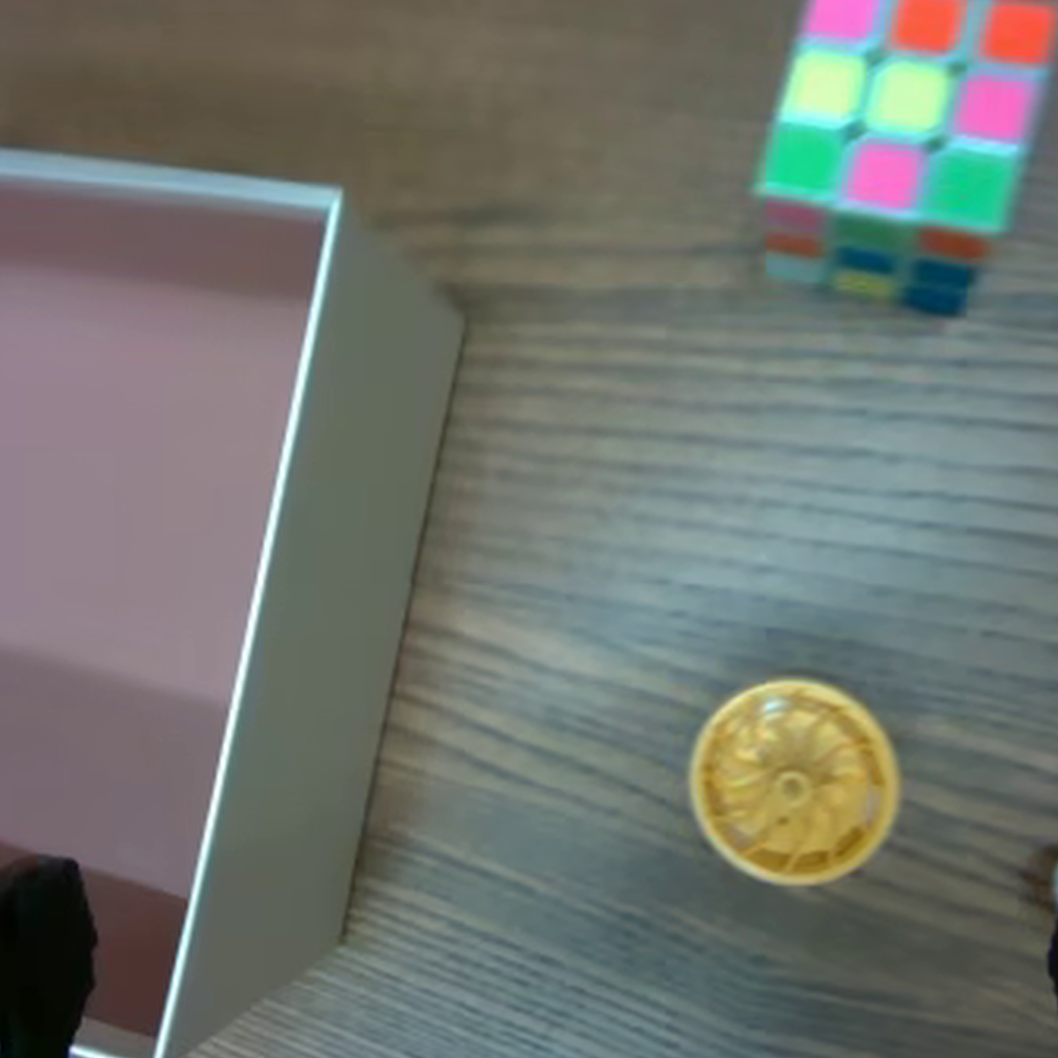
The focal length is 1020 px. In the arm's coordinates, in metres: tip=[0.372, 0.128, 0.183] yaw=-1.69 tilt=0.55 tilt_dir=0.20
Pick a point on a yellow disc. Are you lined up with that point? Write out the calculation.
Yellow disc: at (792, 761)
Where the gripper would land: (690, 733)
Error right in the image ~ 0.027 m
Error up in the image ~ -0.004 m
Image right, in the arm's axes = (cos(yaw), sin(yaw)) = (cos(-1.69), sin(-1.69)) = (-0.119, -0.993)
Image up, in the arm's axes = (-sin(yaw), cos(yaw)) = (0.993, -0.119)
Move = error right * image right + error up * image up = 0.027 * (-0.119, -0.993) + (-0.004) * (0.993, -0.119) = (-0.007, -0.026) m
New position = tip + move = (0.372, 0.128) + (-0.007, -0.026) = (0.365, 0.102) m
Length of the move = sqrt((-0.007)**2 + (-0.026)**2) = 0.027 m
Lined up (within 0.02 m)? 0.027 >= 0.02, so no
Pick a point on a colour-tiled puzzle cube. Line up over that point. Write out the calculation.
Colour-tiled puzzle cube: at (924, 58)
Where the gripper would land: (690, 733)
Error right in the image ~ 0.057 m
Error up in the image ~ 0.157 m
Image right, in the arm's axes = (cos(yaw), sin(yaw)) = (cos(-1.69), sin(-1.69)) = (-0.119, -0.993)
Image up, in the arm's axes = (-sin(yaw), cos(yaw)) = (0.993, -0.119)
Move = error right * image right + error up * image up = 0.057 * (-0.119, -0.993) + 0.157 * (0.993, -0.119) = (0.149, -0.075) m
New position = tip + move = (0.372, 0.128) + (0.149, -0.075) = (0.521, 0.053) m
Length of the move = sqrt(0.149**2 + (-0.075)**2) = 0.167 m
Lined up already (within 0.02 m)? 0.167 >= 0.02, so no
